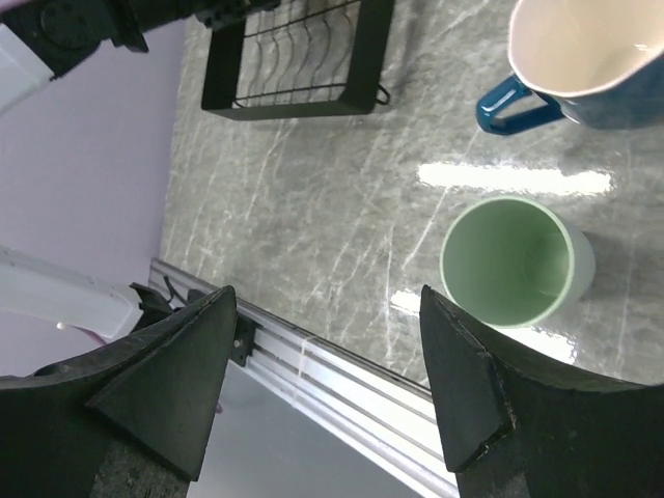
With a left-right mirroring error, which side of the gripper would the handle near (510, 90) show up on in the camera image, left or right?
a. left
b. right
a
If the handle near (510, 90) were slid right in the camera's view with the gripper held still, would the two get closer?
a. yes
b. no
b
In the camera's view, which way, right or left, should the blue cup near (586, 56) be pushed to move it away from the gripper?
a. left
b. right
b
Suppose the blue cup near (586, 56) gets bumped leftward in the photo. Does that move it toward the centre?
a. no
b. yes
b
